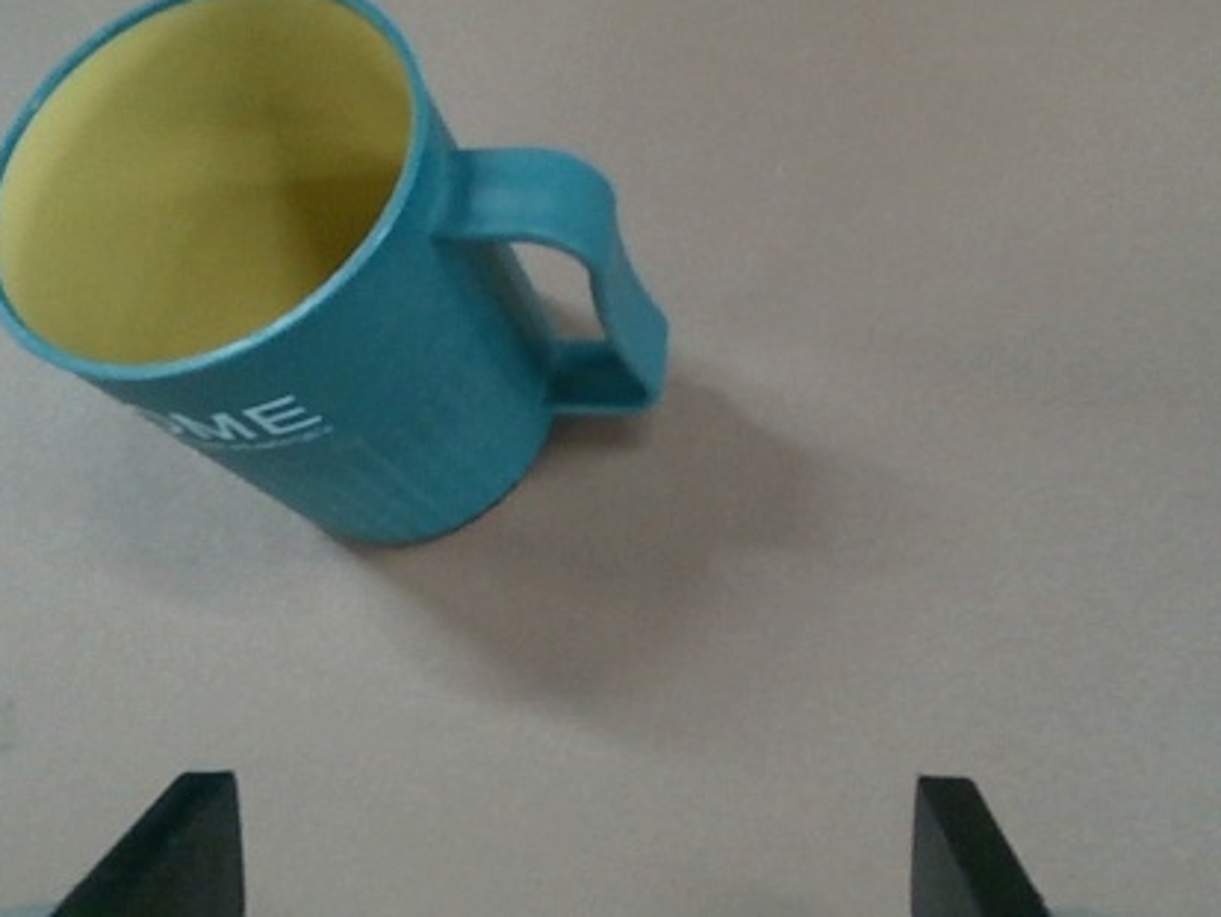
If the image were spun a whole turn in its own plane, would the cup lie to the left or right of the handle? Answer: Left.
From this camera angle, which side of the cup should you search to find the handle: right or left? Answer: Right.
